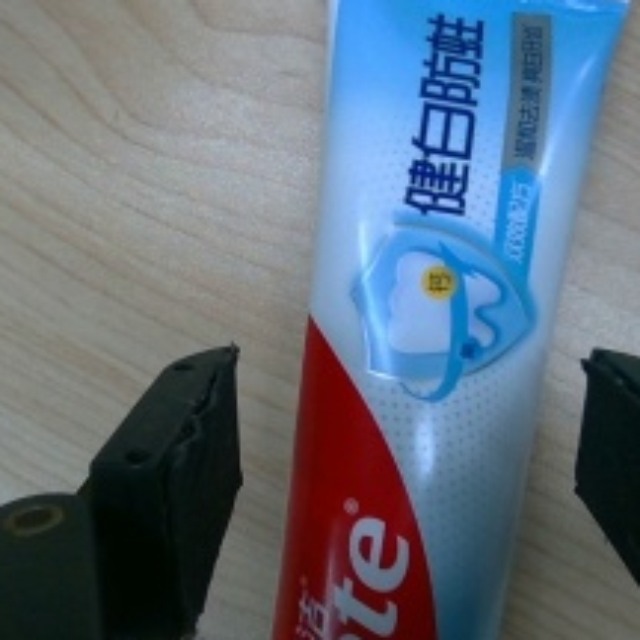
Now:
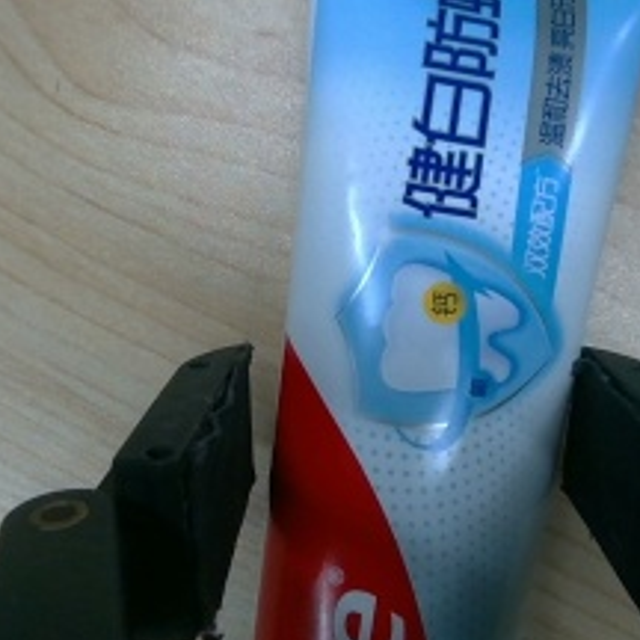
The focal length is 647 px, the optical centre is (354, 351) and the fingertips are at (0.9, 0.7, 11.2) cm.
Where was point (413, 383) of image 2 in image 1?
[413, 346]
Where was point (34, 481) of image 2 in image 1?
[85, 451]
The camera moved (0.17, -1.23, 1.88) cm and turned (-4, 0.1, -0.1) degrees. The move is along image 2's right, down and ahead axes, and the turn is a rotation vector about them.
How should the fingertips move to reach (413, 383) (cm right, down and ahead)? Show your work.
Same point in image 1: (413, 346)
Lens distortion: small
Without the rotation = (413, 346) rotated by (4, -0.1, 0.1) degrees = (412, 301)
Shift in y = 301 - 383 = -82 px
Pixels from centre = 301 - 351 = -50 px
Depth = (focal length * move down - pixels from centre * move ahead) / shift = (647 * (-1.23) - (-50) * 1.88) / (-82) = (-795.81 - (-94)) / (-82) = -701.81 / (-82) = 8.6 cm
Right of the camera = (x - centre x) * depth / focal length = (413 - 354) * 8.6 / 647 = 0.8 cm
Down from the camera = (y - centre y) * depth / focal length = (383 - 351) * 8.6 / 647 = 0.4 cm
Offset = (right, down, depth) - fingertips = (0.8, 0.4, 8.6) - (0.9, 0.7, 11.2) = (-0.1, -0.3, -2.6) cm
If I closed now, would that point be between the fingertips? maybe
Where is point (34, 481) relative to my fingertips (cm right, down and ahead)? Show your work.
Same point in image 1: (85, 451)
Lens distortion: small
Without the rotation = (85, 451) rotated by (4, -0.1, 0.1) degrees = (86, 405)
Shift in y = 405 - 481 = -76 px
Pixels from centre = 405 - 351 = 54 px
Depth = (focal length * move down - pixels from centre * move ahead) / shift = (647 * (-1.23) - 54 * 1.88) / (-76) = (-795.81 - 101.52) / (-76) = -897.33 / (-76) = 11.8 cm
Right of the camera = (x - centre x) * depth / focal length = (34 - 354) * 11.8 / 647 = -5.8 cm
Down from the camera = (y - centre y) * depth / focal length = (481 - 351) * 11.8 / 647 = 2.4 cm
Offset = (right, down, depth) - fingertips = (-5.8, 2.4, 11.8) - (0.9, 0.7, 11.2) = (-6.7, 1.7, 0.6) cm
If I closed now, would that point be between the fingertips? no
